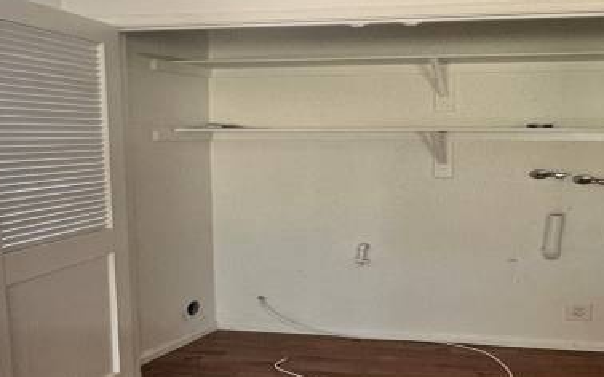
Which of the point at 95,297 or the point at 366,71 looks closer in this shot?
the point at 95,297

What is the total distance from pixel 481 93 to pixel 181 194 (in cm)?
191

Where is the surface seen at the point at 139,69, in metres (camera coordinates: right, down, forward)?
(-0.86, -0.65, 3.19)

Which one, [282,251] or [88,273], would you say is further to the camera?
[282,251]

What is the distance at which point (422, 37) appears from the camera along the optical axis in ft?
10.7

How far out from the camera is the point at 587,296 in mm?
3233

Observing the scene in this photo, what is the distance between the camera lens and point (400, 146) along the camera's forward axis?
137 inches

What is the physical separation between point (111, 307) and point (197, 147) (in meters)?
1.29

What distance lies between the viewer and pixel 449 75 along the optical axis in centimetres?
334

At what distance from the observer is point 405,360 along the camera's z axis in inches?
128

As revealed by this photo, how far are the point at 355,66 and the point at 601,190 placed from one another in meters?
1.64

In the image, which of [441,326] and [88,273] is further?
[441,326]

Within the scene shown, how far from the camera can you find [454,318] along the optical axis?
349 centimetres

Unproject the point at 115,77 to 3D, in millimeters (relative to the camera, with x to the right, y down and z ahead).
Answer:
(-830, -506, 2690)

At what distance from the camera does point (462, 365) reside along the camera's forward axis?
3.14 metres

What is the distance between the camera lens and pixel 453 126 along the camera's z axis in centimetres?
331

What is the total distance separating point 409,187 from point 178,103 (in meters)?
1.49

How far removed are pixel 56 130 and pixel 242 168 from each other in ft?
5.16

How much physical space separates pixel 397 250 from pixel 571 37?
5.28 ft

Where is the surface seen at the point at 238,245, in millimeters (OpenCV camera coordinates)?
(-403, 378, 3881)

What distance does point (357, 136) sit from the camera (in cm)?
352
